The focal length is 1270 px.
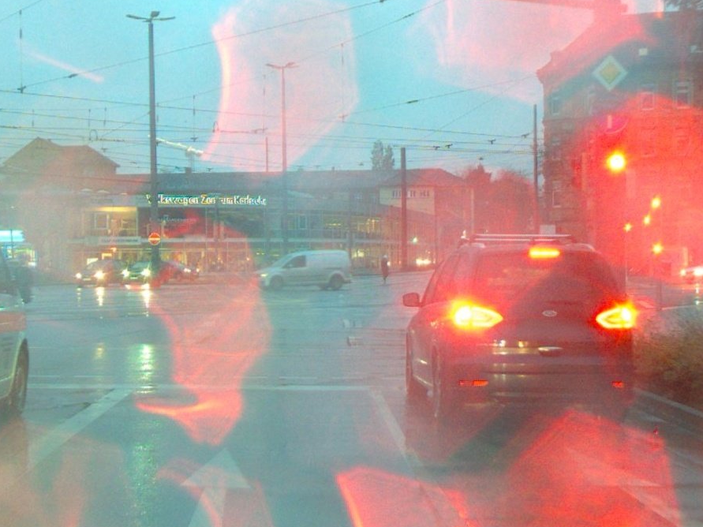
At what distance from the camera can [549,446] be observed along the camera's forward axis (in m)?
11.8

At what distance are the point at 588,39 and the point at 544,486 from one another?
10.1 meters

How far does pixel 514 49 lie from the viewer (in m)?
20.3

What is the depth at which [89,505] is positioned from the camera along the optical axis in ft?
25.8

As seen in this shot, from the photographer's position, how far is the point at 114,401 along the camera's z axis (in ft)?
45.2

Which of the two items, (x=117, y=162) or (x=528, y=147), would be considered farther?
(x=117, y=162)

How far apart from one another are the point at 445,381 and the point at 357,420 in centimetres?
89

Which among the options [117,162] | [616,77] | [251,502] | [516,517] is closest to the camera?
[251,502]

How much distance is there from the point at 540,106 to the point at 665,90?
1893 millimetres

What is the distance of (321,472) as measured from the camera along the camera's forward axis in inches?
368

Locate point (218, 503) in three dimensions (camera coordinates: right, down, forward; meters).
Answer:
(-0.86, 1.47, 8.13)

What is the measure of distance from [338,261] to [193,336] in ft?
35.4

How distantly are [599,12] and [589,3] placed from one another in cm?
20

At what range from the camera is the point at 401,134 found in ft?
67.0

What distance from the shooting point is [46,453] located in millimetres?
10051

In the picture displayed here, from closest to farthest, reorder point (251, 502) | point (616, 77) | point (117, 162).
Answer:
point (251, 502), point (616, 77), point (117, 162)

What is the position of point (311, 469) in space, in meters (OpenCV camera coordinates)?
(-0.30, 1.48, 9.59)

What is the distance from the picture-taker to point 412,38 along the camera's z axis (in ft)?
66.9

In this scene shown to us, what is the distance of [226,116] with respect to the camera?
2639 inches

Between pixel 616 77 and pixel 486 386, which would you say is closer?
pixel 486 386

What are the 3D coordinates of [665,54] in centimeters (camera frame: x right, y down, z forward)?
(480, -307, 2000)

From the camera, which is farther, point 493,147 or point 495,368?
point 493,147

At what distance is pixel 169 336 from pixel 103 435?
5617cm
